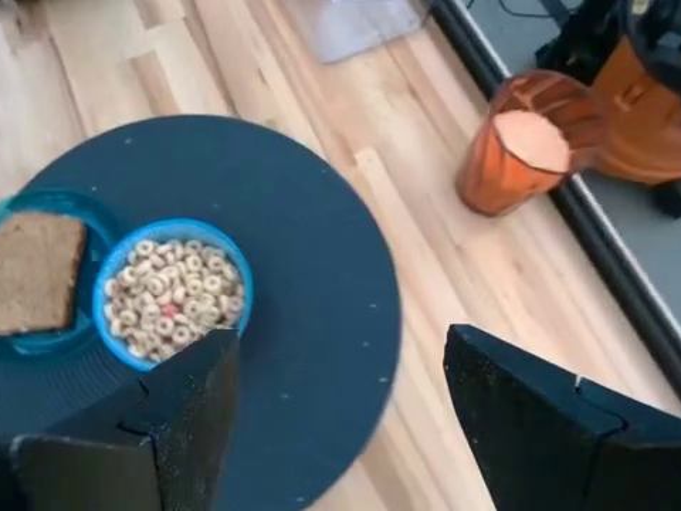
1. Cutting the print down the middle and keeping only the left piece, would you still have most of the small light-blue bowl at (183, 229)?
Yes
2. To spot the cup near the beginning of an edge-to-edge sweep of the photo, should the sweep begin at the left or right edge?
Right
